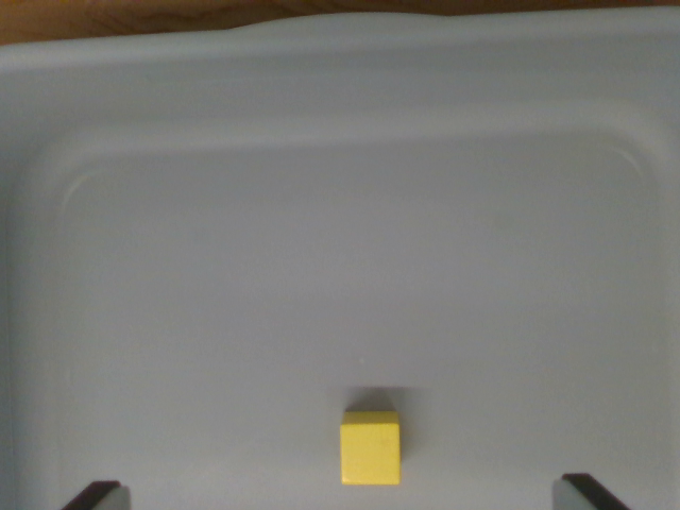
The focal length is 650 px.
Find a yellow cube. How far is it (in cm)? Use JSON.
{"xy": [369, 435], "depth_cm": 46.5}
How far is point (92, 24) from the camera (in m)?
0.525
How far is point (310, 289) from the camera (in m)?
0.524
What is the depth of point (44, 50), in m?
0.413
